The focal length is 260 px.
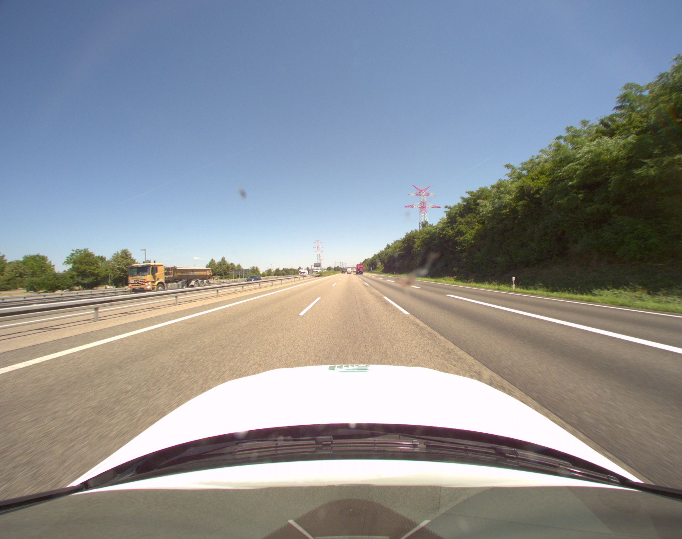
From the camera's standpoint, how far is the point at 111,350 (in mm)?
5228

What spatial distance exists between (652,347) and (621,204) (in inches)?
594

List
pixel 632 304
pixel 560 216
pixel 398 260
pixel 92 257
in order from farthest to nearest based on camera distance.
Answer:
pixel 398 260 > pixel 92 257 > pixel 560 216 > pixel 632 304

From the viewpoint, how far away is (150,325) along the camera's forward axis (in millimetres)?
7886

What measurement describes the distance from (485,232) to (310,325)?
27.3 m

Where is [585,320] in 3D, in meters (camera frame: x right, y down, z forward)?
(6.67, 1.45, 7.11)

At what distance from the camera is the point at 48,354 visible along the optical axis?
199 inches

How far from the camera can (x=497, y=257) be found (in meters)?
23.5

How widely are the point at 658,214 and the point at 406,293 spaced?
13.2 meters

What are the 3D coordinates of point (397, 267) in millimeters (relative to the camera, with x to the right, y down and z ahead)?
(15295, -226, 75146)

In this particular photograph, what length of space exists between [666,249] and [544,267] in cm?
734

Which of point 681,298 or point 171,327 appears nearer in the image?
point 171,327

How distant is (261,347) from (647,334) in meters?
8.35

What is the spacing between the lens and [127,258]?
50.9m

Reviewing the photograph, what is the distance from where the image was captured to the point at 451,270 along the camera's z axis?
3551cm

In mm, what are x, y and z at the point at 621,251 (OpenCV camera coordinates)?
(14909, -873, 13785)

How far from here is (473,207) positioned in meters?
35.3

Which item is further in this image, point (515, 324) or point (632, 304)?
point (632, 304)

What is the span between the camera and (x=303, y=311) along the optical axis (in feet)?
32.4

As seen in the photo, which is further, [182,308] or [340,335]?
[182,308]

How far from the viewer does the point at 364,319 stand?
8154mm

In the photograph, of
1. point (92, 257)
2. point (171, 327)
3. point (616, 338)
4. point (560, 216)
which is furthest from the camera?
point (92, 257)

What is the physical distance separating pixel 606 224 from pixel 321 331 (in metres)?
17.8
